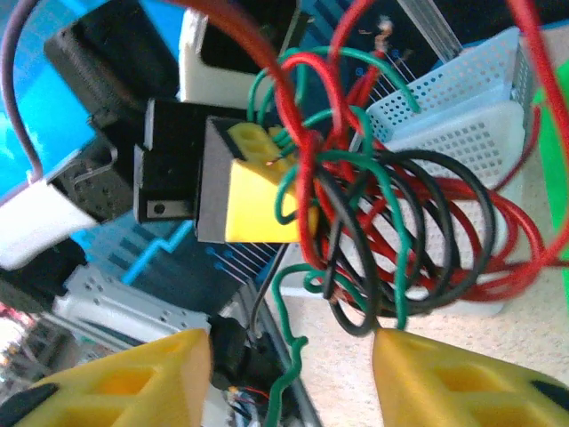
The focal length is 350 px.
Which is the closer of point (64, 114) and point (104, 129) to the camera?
point (104, 129)

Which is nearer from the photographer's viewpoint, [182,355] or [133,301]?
[182,355]

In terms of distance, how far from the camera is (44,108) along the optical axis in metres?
0.640

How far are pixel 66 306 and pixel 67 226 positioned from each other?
0.164 m

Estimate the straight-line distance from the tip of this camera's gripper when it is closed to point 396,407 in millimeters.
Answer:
30

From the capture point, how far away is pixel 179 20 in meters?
0.661

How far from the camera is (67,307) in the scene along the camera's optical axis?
0.424 meters

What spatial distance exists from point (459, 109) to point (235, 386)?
60.1 centimetres

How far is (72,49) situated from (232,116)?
0.357ft

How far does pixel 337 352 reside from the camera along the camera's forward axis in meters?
0.501

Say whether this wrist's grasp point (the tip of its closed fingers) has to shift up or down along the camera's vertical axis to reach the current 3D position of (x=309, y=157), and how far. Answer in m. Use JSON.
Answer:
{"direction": "up", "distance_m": 0.052}

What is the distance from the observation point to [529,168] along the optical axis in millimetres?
446

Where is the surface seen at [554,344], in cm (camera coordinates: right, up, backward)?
(24.3, -11.5, -31.2)

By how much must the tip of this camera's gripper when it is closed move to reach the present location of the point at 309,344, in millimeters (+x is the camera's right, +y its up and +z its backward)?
(37, -169, -461)

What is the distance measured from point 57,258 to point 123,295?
0.305 feet

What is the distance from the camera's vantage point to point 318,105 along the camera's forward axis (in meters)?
0.786

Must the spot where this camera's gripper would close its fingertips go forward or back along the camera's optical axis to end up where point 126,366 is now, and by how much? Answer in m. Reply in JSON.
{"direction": "back", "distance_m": 0.021}

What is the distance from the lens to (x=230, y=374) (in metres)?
0.489

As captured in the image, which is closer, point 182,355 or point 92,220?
point 182,355

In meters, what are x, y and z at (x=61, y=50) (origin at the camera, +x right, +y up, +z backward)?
(-0.132, 0.098, -0.203)

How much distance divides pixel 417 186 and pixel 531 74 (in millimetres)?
582

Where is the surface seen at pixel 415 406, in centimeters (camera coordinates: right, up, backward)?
(2.4, -3.5, -6.4)

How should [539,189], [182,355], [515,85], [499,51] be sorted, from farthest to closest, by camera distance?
[499,51] > [515,85] > [539,189] > [182,355]

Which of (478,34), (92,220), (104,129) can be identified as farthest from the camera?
(478,34)

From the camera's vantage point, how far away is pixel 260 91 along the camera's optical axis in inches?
6.90

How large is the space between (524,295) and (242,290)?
24.22 inches

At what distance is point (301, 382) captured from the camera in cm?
51.7
